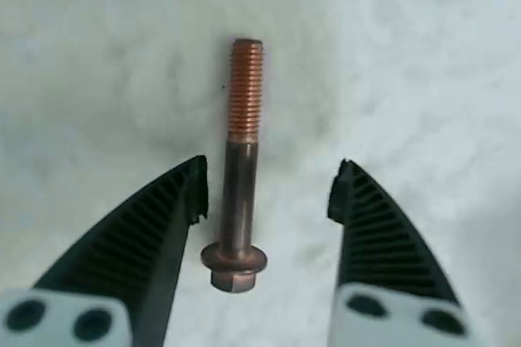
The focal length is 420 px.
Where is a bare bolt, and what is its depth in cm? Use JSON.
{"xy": [241, 172], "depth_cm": 13.1}
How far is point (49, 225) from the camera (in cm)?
13.0
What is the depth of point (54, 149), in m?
0.127
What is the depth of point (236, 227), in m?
0.131
